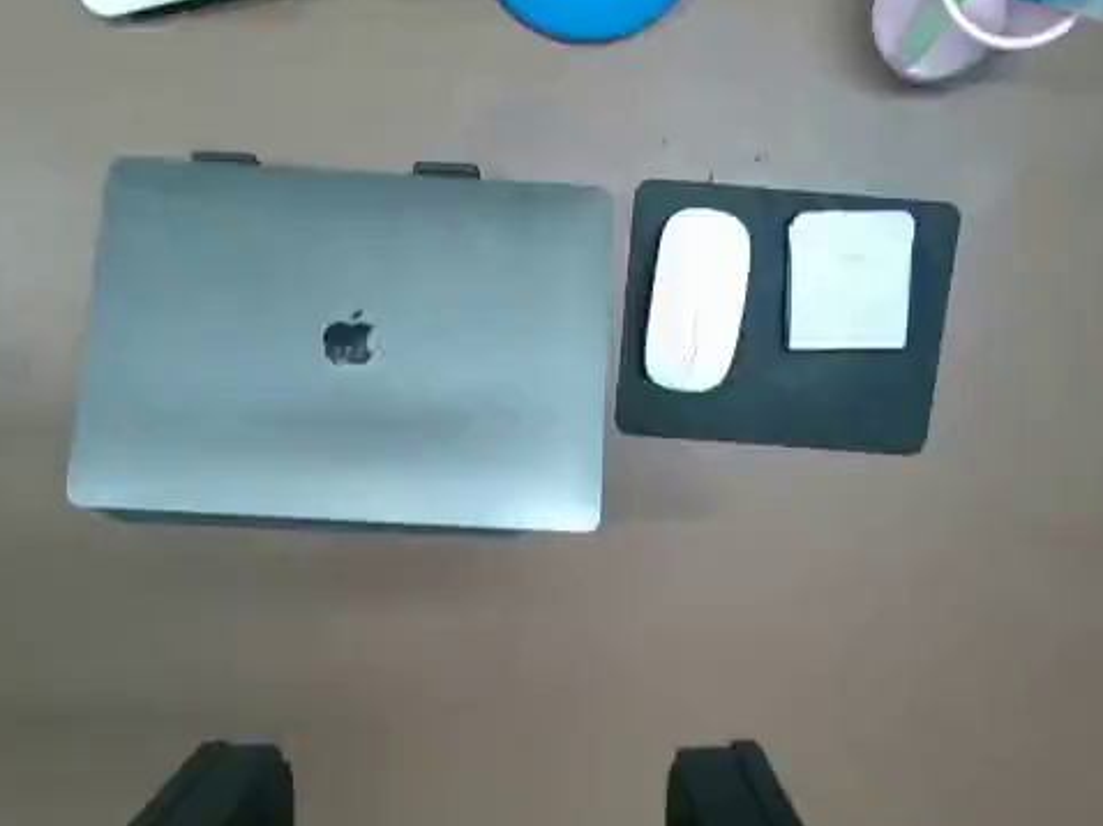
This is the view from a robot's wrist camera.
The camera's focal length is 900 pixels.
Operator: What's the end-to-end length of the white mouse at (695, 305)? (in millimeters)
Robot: 112 millimeters
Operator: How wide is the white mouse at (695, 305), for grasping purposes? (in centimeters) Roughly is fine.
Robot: 6 centimeters
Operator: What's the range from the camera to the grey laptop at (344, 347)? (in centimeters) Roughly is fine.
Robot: 52 centimeters
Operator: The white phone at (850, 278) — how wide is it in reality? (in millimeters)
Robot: 77 millimeters
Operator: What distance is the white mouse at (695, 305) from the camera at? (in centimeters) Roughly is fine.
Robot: 55 centimeters
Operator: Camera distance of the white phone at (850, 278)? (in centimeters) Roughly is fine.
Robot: 56 centimeters
